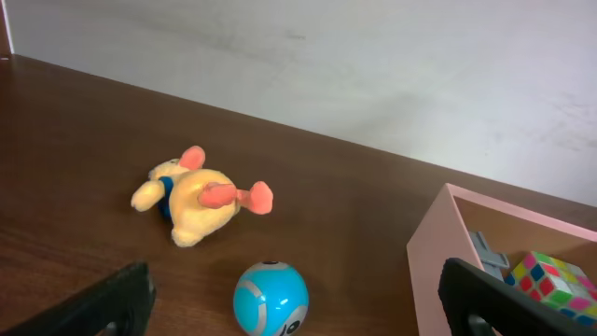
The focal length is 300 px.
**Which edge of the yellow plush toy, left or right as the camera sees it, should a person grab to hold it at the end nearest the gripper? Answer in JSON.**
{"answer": "right"}

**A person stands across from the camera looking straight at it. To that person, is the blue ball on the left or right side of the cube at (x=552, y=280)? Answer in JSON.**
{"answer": "right"}

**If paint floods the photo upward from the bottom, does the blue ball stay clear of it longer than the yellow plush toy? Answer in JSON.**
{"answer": "no"}

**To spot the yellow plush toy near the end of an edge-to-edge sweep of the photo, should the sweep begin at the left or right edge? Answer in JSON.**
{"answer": "right"}

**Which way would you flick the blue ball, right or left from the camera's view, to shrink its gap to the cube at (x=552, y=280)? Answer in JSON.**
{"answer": "right"}

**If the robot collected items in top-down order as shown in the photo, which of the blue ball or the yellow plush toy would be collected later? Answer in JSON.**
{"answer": "the blue ball"}

